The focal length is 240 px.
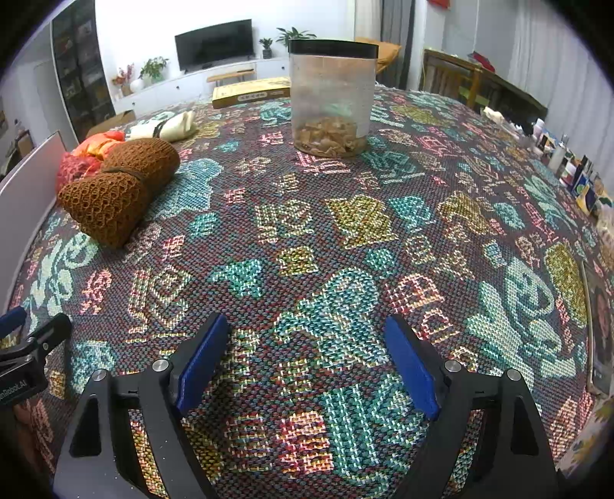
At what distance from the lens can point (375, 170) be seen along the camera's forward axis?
0.202 meters

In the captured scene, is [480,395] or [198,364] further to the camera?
[198,364]

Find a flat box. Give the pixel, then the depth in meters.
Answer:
(250, 92), 0.346 meters

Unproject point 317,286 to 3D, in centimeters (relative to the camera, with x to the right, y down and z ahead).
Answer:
(0.8, 1.8, 13.1)

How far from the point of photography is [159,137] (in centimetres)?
25.4

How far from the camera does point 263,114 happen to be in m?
0.300

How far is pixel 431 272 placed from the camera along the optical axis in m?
0.135

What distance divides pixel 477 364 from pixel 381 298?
0.071m

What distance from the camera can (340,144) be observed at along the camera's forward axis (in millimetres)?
209

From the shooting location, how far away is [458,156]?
0.240m

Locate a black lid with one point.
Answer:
(333, 48)

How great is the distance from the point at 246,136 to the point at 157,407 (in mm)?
280

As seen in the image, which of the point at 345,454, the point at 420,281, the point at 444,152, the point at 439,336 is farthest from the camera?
the point at 444,152

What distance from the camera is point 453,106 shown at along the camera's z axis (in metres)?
0.421

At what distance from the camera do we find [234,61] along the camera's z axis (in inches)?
74.33

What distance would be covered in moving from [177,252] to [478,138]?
469 mm

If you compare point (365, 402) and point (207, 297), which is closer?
point (365, 402)

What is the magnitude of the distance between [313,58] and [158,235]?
19.0 centimetres

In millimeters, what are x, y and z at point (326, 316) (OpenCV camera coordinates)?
(12, 32, 120)
